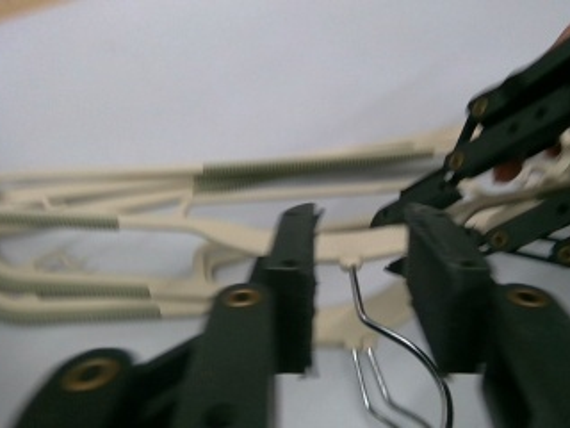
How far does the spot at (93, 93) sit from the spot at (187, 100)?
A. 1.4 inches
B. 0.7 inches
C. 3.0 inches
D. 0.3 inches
C
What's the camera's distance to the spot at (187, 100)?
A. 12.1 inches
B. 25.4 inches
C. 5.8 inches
A
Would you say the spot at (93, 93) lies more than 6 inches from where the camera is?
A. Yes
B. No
A
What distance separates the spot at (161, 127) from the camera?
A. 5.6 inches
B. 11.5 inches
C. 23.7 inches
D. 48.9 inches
B
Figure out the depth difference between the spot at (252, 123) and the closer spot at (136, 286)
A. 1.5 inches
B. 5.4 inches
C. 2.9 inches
C
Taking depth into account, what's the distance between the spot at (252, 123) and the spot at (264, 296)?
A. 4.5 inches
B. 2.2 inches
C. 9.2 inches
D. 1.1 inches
C
